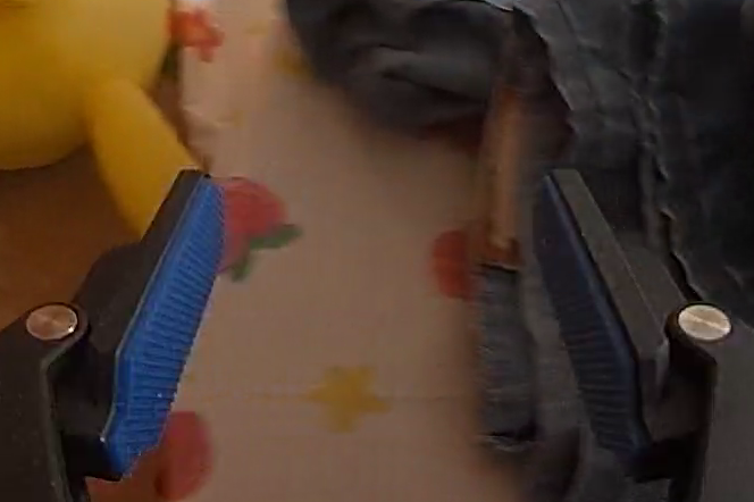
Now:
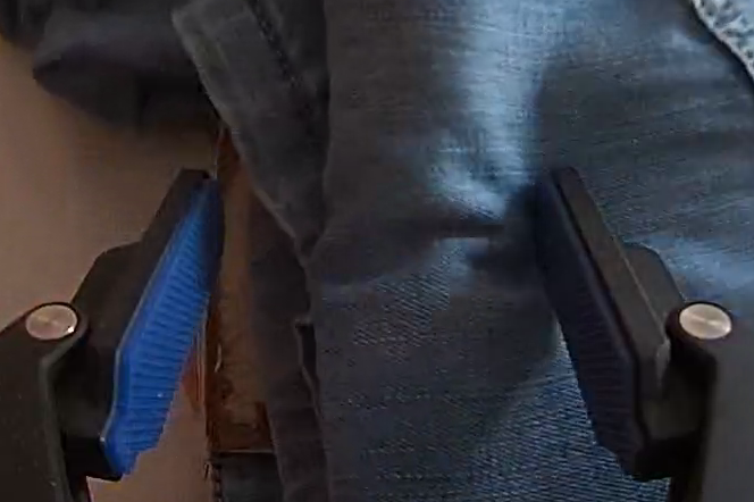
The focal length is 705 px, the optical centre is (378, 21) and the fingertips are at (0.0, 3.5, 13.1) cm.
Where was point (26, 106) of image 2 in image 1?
[324, 111]
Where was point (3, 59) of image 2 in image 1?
[302, 85]
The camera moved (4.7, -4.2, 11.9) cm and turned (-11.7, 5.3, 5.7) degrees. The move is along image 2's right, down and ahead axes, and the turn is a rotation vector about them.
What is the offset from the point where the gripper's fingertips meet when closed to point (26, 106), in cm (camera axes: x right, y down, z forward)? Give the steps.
Match in image 1: (324, 111)
Lens distortion: too large to triangulate
Depth ~ 17.7 cm
Right of the camera ~ -9.8 cm
Down from the camera ~ 2.4 cm
From the fingertips = (right, down, depth) - fingertips = (-9.8, 2.4, 17.7) - (0.0, 3.5, 13.1) = (-9.8, -1.1, 4.6) cm
If I closed now, would that point be between the fingertips? no
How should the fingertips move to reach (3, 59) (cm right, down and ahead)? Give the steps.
Match in image 1: (302, 85)
Lens distortion: too large to triangulate
Depth ~ 18.6 cm
Right of the camera ~ -11.0 cm
Down from the camera ~ 1.1 cm
From the fingertips = (right, down, depth) - fingertips = (-11.0, 1.1, 18.6) - (0.0, 3.5, 13.1) = (-11.0, -2.4, 5.5) cm
If I closed now, would that point be between the fingertips? no
